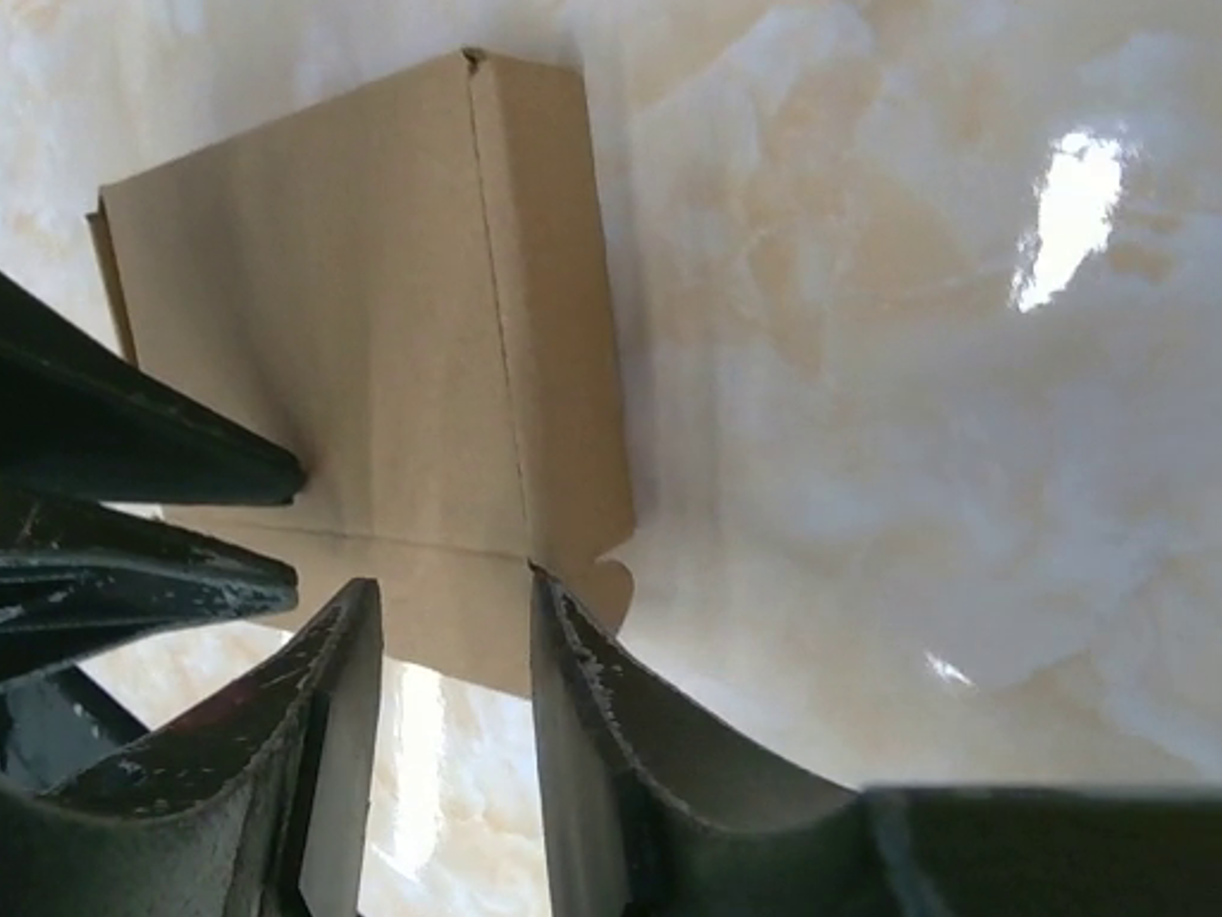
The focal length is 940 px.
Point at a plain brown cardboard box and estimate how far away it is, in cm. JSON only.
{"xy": [366, 278], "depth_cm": 16.8}
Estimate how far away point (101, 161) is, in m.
0.274
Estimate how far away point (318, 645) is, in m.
0.110
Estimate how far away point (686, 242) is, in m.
0.152
